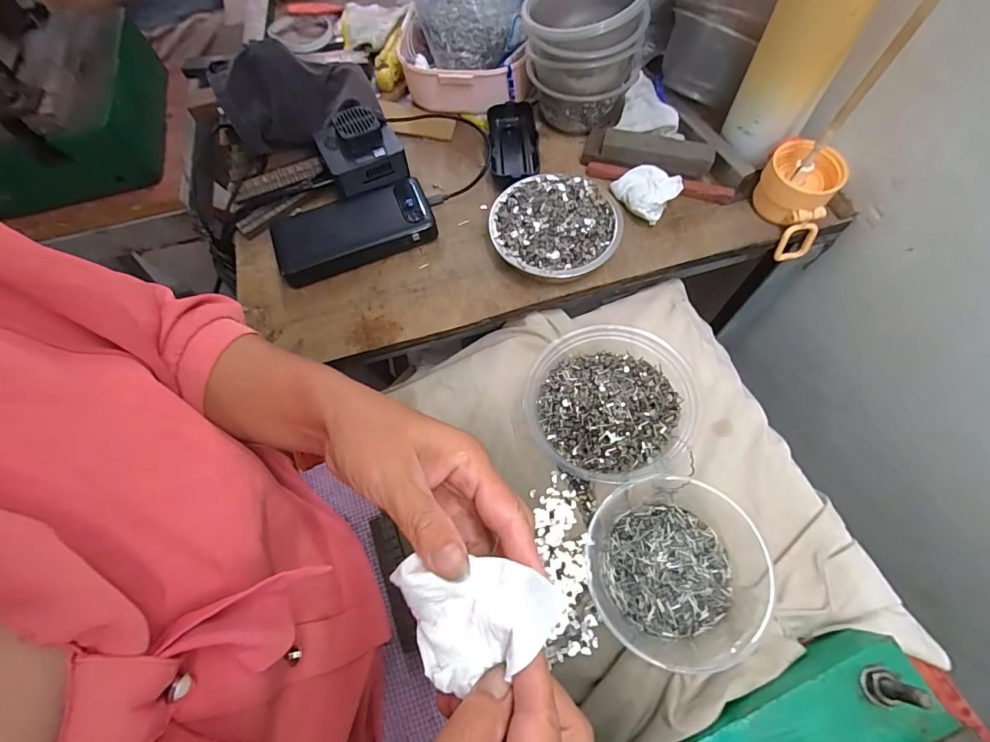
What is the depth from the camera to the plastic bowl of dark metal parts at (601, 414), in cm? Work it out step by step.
Edges: (524, 404), (698, 405)
Real size parallel to the image plane ≈ 14.7 cm
Apparent size = √((698 − 524)² + (405 − 404)²) = 174 px
Focal length ≈ 450 px
Depth = focal length × real size / apparent size = 450 × 14.7 / 174 = 38.0 cm
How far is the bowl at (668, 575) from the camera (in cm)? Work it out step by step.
Edges: (680, 476), (680, 674)
Real size parallel to the image plane ≈ 14.8 cm
Apparent size = 674 − 476 = 198 px
Depth = focal length × real size / apparent size = 450 × 14.8 / 198 = 33.6 cm
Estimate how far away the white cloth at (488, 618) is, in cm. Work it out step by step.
Edges: (405, 601), (564, 602)
Real size parallel to the image plane ≈ 6.9 cm
Apparent size = √((564 − 405)² + (602 − 601)²) = 159 px
Depth = focal length × real size / apparent size = 450 × 6.9 / 159 = 19.5 cm
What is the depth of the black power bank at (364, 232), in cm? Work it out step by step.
Edges: (275, 258), (429, 204)
Real size parallel to the image plane ≈ 16.4 cm
Apparent size = √((429 − 275)² + (258 − 204)²) = 163 px
Depth = focal length × real size / apparent size = 450 × 16.4 / 163 = 45.3 cm
